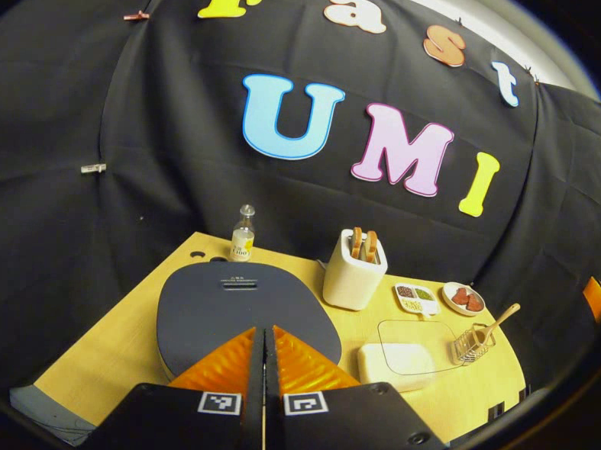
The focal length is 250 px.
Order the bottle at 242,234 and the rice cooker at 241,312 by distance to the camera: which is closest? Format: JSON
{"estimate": "rice cooker"}
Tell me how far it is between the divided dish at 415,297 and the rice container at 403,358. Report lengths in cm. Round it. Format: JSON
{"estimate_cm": 30}
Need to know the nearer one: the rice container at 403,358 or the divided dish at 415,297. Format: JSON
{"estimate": "rice container"}
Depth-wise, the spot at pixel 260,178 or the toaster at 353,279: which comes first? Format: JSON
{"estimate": "toaster at 353,279"}
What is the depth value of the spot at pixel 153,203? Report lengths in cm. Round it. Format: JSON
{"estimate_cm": 75}
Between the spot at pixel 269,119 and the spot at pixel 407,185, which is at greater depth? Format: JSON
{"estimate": "spot at pixel 407,185"}
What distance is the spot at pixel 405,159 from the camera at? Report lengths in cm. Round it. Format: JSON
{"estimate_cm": 76}
